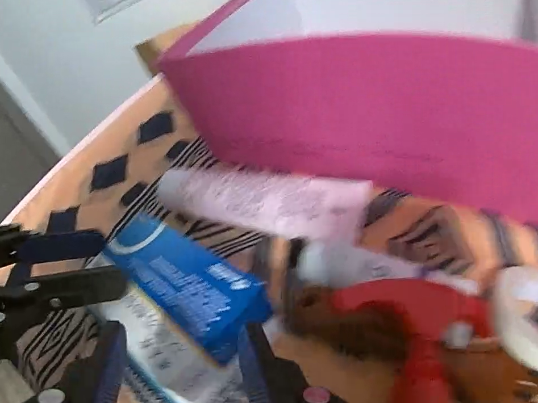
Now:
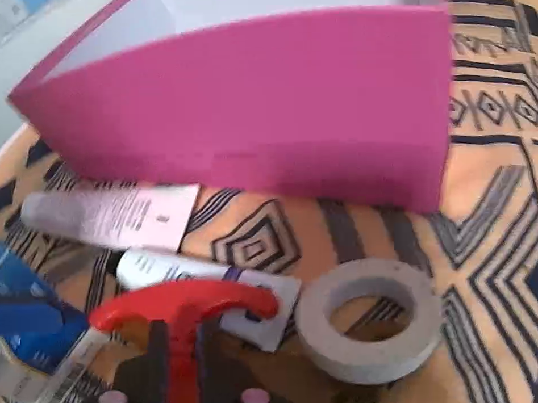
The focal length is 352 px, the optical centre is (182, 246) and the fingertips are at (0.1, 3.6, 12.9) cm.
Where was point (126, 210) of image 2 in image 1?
[297, 198]
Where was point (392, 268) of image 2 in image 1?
out of view
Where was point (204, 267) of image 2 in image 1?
[397, 263]
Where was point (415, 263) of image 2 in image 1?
out of view
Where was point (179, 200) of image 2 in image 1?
[351, 195]
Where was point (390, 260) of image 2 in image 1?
out of view
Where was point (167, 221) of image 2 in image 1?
[342, 214]
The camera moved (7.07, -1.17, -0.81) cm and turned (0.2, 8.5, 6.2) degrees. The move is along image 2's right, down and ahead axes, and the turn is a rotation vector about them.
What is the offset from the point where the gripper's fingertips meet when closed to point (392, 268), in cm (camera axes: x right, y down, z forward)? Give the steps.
Match in image 1: out of view, so can't triangulate
Estimated depth ≈ 12.9 cm
Right of the camera ≈ 8.9 cm
Down from the camera ≈ 0.9 cm
From the fingertips = (right, down, depth) - fingertips = (8.9, 0.9, 12.9) - (0.1, 3.6, 12.9) = (8.8, -2.7, 0.0) cm
If I closed now, would that point be between the fingertips? no
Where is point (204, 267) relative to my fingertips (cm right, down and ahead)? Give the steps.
Match in image 1: (397, 263)
Lens distortion: too large to triangulate
Estimated depth ≈ 16.9 cm
Right of the camera = (x - centre x) · depth / focal length = (204 - 182) · 16.9 / 352 = 1.1 cm
Down from the camera = (y - centre y) · depth / focal length = (267 - 246) · 16.9 / 352 = 1.0 cm
From the fingertips = (right, down, depth) - fingertips = (1.1, 1.0, 16.9) - (0.1, 3.6, 12.9) = (1.0, -2.6, 4.0) cm
If I closed now, would that point be between the fingertips? no
